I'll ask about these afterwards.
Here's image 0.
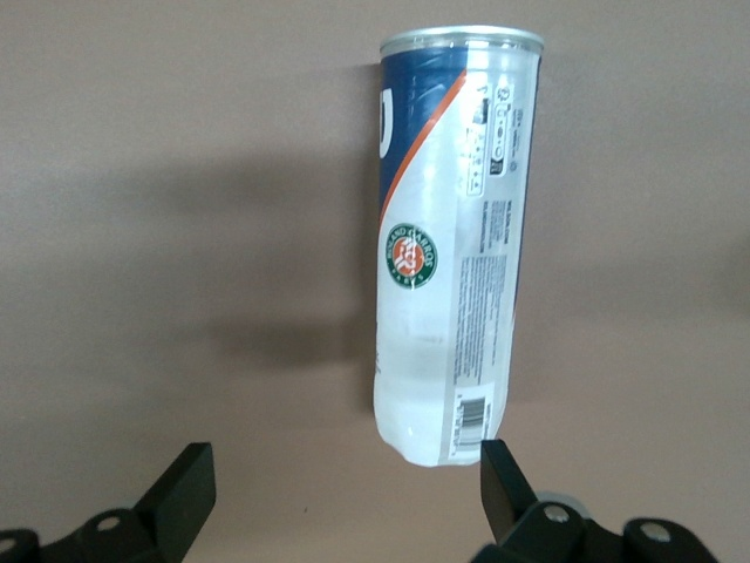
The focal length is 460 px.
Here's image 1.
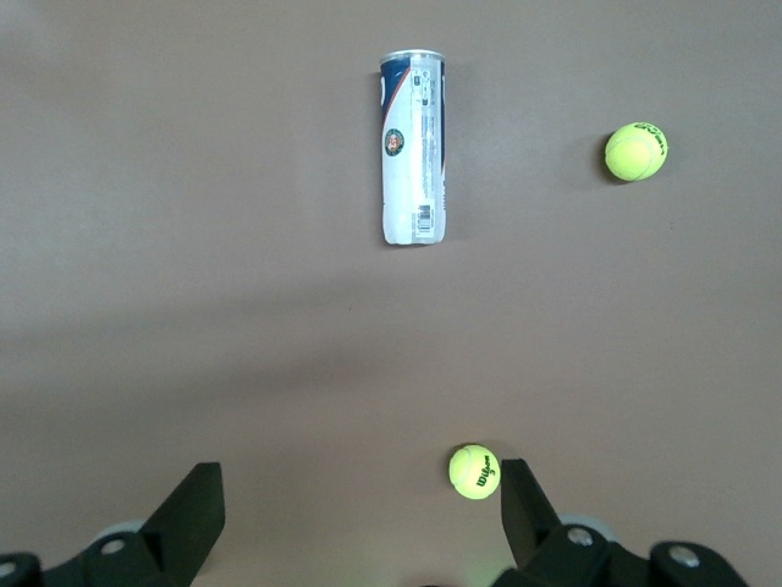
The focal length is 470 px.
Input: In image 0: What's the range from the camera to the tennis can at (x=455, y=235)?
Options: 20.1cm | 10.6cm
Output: 20.1cm
